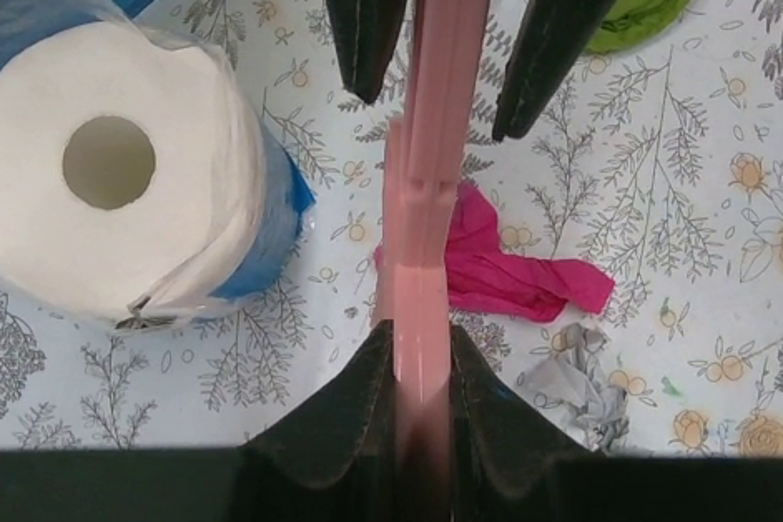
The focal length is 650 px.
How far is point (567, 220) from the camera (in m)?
0.345
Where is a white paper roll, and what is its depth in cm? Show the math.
Location: (112, 172)
Edges: (70, 311), (157, 45)
Size in the image = sqrt((157 - 70)^2 + (311 - 45)^2) = 280 px
Real size ≈ 10.2 cm
Depth = focal length * real size / size in the image = 650 * 10.2 / 280 = 23.7 cm
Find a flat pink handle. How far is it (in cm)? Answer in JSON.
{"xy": [418, 210], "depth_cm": 10.8}
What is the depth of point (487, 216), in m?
0.339
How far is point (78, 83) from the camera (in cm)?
23.9
